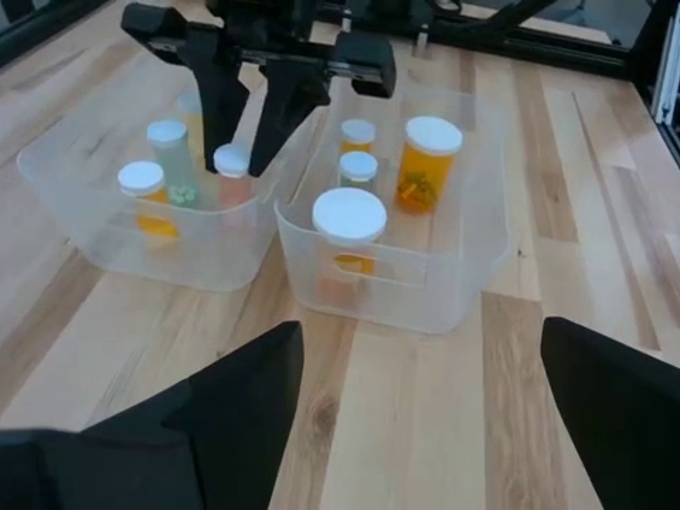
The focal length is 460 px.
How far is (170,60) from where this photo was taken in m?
0.34

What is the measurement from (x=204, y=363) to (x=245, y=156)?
138 mm

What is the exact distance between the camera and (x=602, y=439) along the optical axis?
0.253 feet

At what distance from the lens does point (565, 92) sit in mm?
577

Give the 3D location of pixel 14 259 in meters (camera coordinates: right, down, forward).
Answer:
(-0.219, 0.003, 0.327)

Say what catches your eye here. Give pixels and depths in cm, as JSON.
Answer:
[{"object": "small bottle", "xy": [228, 165], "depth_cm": 31.2}]

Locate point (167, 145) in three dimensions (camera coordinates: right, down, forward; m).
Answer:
(-0.117, -0.075, 0.324)

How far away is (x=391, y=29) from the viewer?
634 mm

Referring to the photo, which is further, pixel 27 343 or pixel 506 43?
pixel 506 43

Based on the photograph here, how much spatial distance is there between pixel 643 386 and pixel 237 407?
63mm

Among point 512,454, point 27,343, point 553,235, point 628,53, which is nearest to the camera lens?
point 512,454

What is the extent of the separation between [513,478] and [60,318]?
0.948 ft

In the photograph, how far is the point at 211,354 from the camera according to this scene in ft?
0.95

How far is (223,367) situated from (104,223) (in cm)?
24.0

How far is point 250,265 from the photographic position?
314 millimetres

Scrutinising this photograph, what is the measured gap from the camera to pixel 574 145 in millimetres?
491

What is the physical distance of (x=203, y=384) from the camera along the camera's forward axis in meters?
0.07

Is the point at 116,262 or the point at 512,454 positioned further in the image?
the point at 116,262
